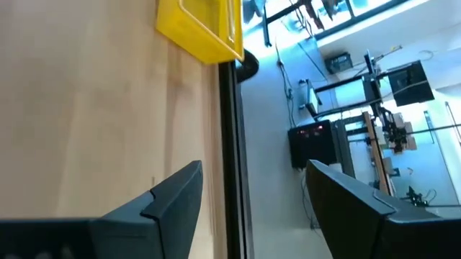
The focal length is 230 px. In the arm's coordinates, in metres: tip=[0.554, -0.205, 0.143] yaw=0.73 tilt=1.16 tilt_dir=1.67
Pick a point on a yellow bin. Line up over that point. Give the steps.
Yellow bin: at (199, 22)
Spot straight below the gripper: (104, 200)
Offset right in the image ≈ 0.024 m
Offset up in the image ≈ 0.186 m
Image right, in the arm's axes = (cos(yaw), sin(yaw)) = (cos(0.73), sin(0.73)) = (0.745, 0.667)
Image up, in the arm's axes = (-sin(yaw), cos(yaw)) = (-0.667, 0.745)
Move = offset right · image right + offset up · image up = 0.024 · (0.745, 0.667) + 0.186 · (-0.667, 0.745) = (-0.106, 0.155) m
Goal = tip + move = (0.554, -0.205) + (-0.106, 0.155) = (0.448, -0.050) m
Distance to move = √((-0.106)² + 0.155²) = 0.188 m
Lined up before the move (within 0.02 m)? 0.188 ≥ 0.02, so no
